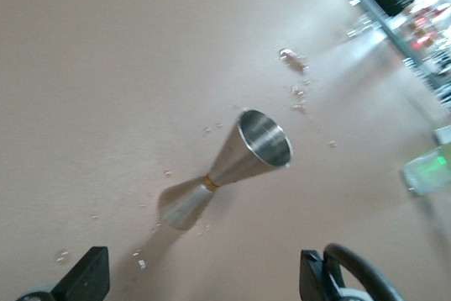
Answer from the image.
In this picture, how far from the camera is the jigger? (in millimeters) 226 mm
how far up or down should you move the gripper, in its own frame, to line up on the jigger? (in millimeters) Up by 39 mm
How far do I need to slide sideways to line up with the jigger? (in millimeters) Right by 15 mm
